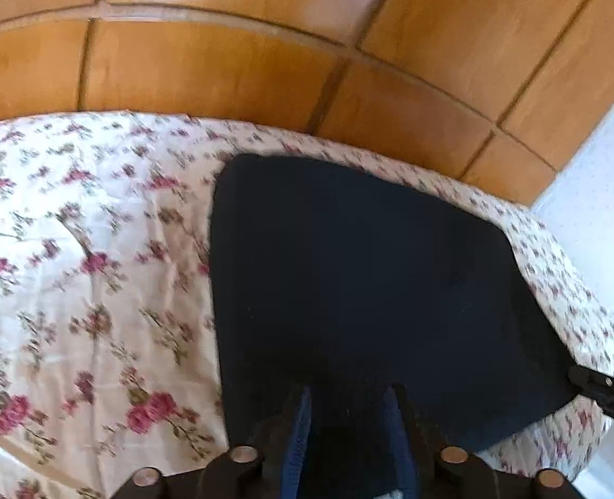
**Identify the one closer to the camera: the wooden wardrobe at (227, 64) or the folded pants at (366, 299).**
The folded pants, by the look of it.

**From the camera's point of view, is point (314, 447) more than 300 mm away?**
No.

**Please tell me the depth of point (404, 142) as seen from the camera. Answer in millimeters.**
Close to 598 mm.

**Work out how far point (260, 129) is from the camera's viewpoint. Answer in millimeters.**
Estimated at 446 mm.

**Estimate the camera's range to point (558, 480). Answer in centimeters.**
Somewhere near 4.6 cm.

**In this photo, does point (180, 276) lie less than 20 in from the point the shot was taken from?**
Yes.

